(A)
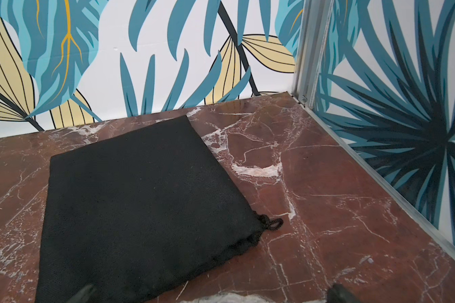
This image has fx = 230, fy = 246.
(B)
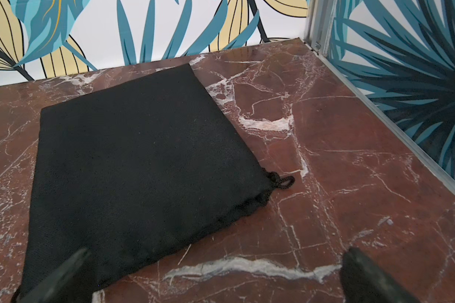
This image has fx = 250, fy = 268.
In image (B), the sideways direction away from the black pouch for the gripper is right.
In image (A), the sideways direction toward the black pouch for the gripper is left.
